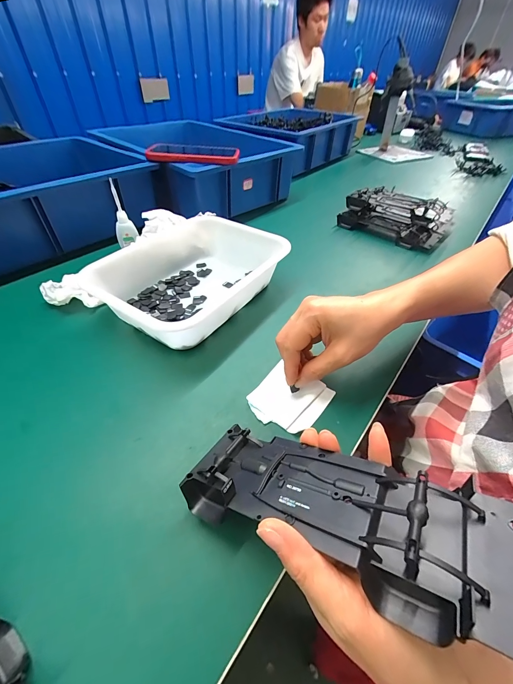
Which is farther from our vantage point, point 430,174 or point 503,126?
point 503,126

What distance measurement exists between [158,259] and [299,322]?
10.76 inches

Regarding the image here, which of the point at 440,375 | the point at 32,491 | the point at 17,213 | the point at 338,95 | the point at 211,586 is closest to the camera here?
the point at 211,586

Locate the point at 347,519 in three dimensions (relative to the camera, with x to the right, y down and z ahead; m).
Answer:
(0.052, 0.101, 0.163)

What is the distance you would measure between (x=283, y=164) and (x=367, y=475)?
0.664m

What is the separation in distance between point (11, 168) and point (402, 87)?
1.199 m

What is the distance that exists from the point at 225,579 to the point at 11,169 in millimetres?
816

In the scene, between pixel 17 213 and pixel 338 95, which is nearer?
pixel 17 213

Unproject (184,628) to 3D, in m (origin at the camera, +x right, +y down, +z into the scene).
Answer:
(-0.045, 0.178, 0.178)

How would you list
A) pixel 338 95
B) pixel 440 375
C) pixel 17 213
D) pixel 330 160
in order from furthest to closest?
pixel 338 95 → pixel 330 160 → pixel 440 375 → pixel 17 213

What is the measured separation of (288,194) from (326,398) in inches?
23.45

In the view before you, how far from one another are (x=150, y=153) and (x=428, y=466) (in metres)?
0.661

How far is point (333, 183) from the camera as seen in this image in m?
0.877

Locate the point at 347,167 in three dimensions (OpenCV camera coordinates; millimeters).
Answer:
(317, -606, 991)

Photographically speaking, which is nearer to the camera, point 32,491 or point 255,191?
point 32,491

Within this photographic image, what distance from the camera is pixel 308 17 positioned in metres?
1.802

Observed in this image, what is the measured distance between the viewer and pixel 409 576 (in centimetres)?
13.6

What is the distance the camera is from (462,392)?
0.395m

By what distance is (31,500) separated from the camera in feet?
0.742

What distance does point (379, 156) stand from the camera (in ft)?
3.474

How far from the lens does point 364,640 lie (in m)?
0.129

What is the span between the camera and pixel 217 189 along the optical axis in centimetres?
55.0

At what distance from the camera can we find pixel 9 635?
0.172 metres
